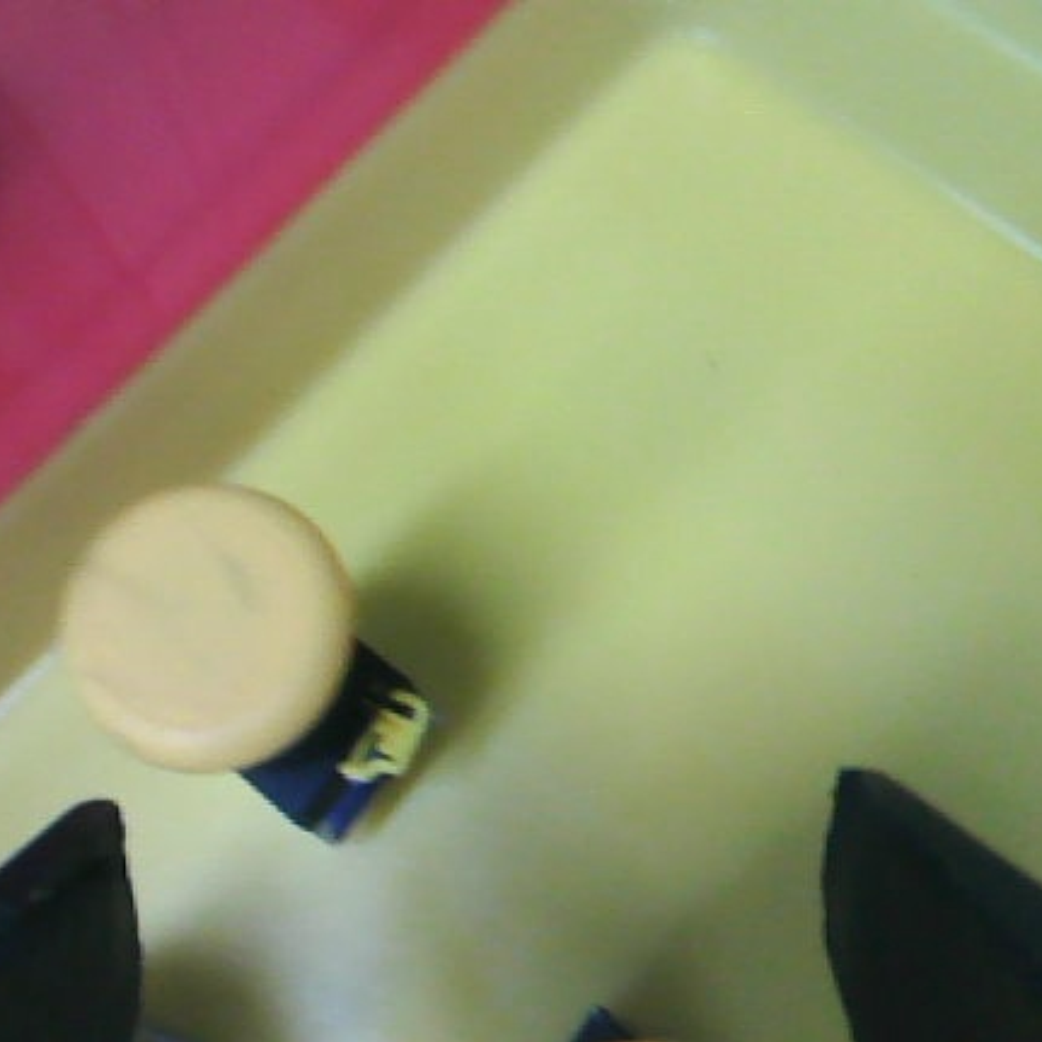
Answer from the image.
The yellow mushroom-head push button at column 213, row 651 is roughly 3.4 cm across.
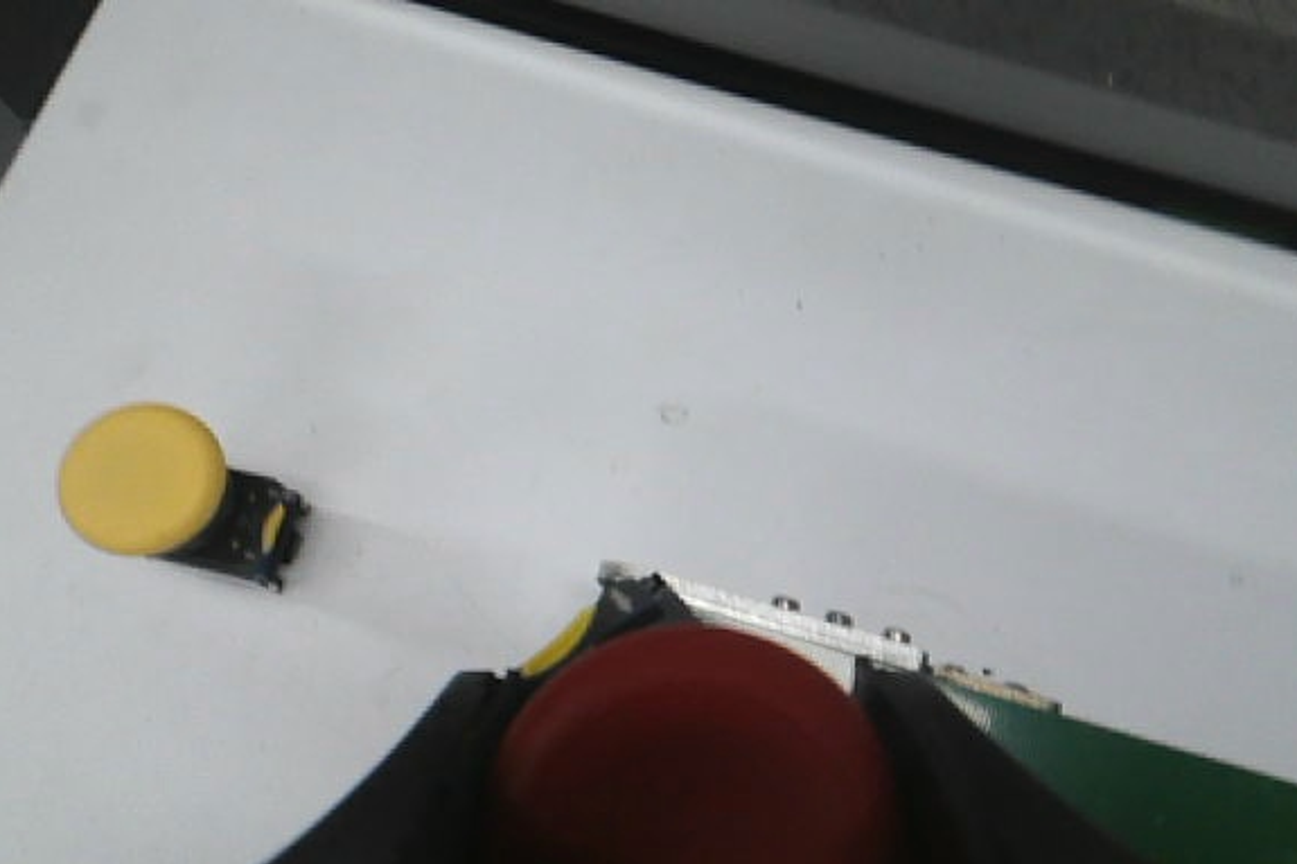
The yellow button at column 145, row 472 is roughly 3.7 cm across.
